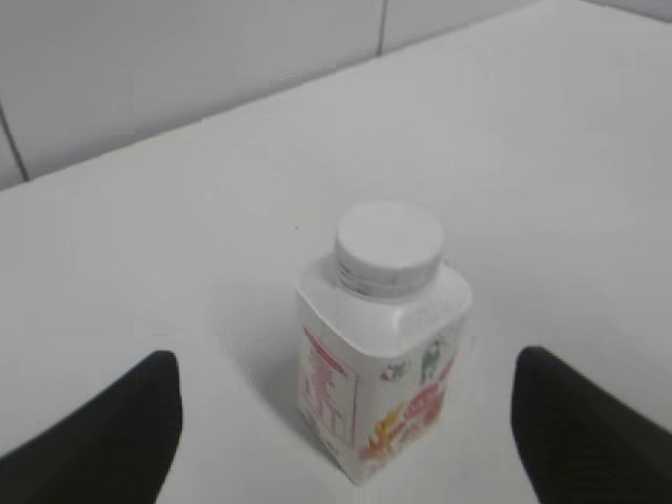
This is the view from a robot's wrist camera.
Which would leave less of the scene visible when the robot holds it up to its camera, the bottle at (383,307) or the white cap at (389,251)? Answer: The bottle
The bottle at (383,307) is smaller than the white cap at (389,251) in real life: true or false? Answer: False
